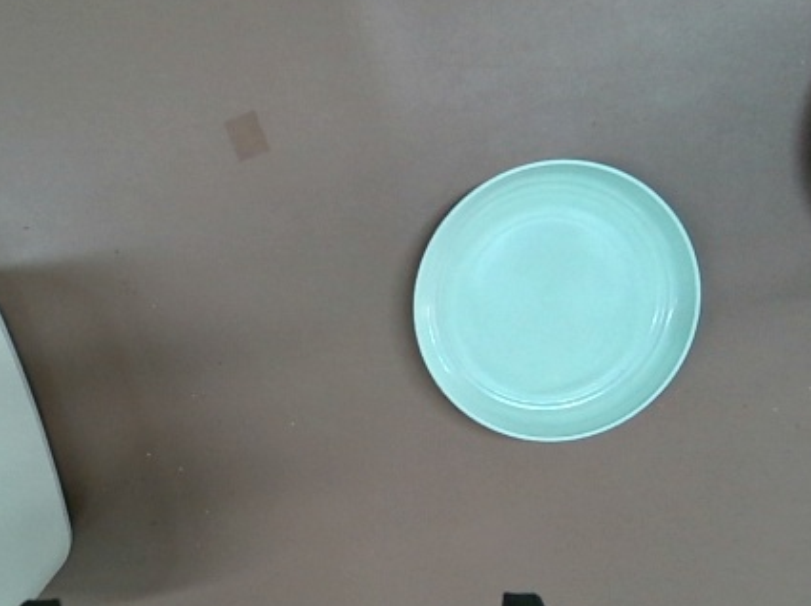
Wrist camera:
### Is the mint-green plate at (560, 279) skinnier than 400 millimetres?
Yes

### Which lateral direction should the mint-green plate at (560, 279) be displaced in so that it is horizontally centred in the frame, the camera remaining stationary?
Left

